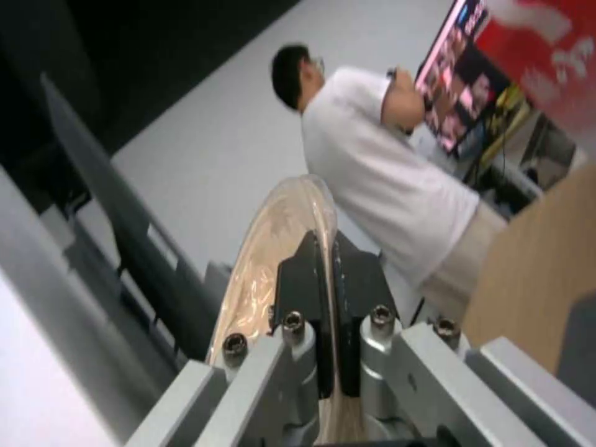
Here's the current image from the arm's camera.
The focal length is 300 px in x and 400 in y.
So how far away from us is the spot at pixel 323,104 in this picture?
[A] 250 centimetres
[B] 117 centimetres
B
The spot at pixel 121,85 is how far from the spot at pixel 179,216?
[A] 91 centimetres
[B] 189 centimetres
[C] 131 centimetres
C
In terms of distance from the camera, does the spot at pixel 340,154 exceed the spot at pixel 179,216?
[A] No
[B] Yes
A
How do the spot at pixel 121,85 and the spot at pixel 51,43 compare, which is closer to the camera?
[A] the spot at pixel 121,85
[B] the spot at pixel 51,43
B
Is the camera more than 80 centimetres away from the spot at pixel 501,28?
[A] No
[B] Yes
A
At what distance from the camera does the spot at pixel 63,167 appear?
[A] 289 centimetres
[B] 198 centimetres
A
What is the distance between the spot at pixel 51,43 and the spot at pixel 501,28, measured point to point?
[A] 110 centimetres
[B] 298 centimetres
[C] 181 centimetres
B
Give the 3D distance separating the spot at pixel 63,167 and the spot at pixel 323,104.
[A] 293 centimetres
[B] 135 centimetres
A
